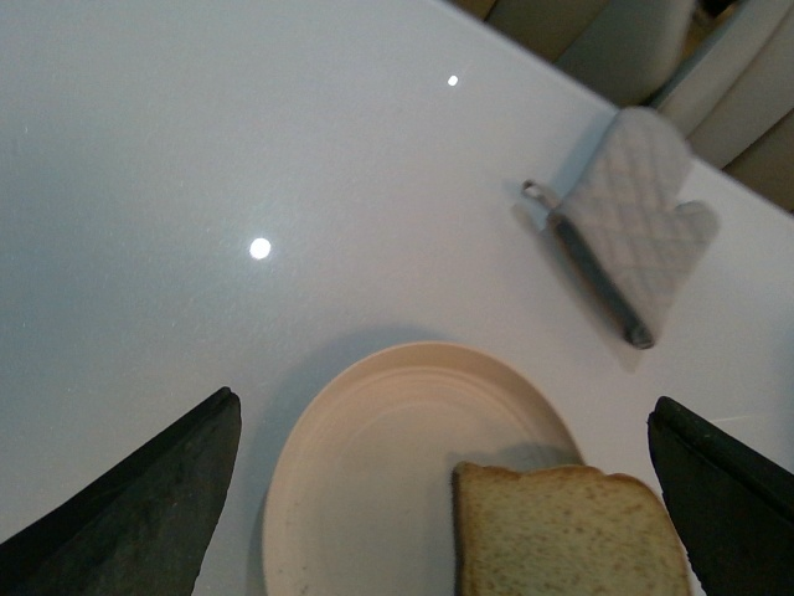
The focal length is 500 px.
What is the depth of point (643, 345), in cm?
41.2
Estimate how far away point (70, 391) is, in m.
0.27
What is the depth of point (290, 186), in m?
0.37
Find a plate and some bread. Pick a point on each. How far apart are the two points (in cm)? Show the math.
Plate: pixel (372, 447), depth ≈ 30.2 cm
Bread: pixel (566, 535), depth ≈ 28.4 cm
Gap across the image ≈ 12.2 cm
Depth gap = 30.2 - 28.4 = 1.8 cm
Straight-line distance = √(gap across the image² + depth gap²) = √(12.2² + 1.8²) = 12.3 cm
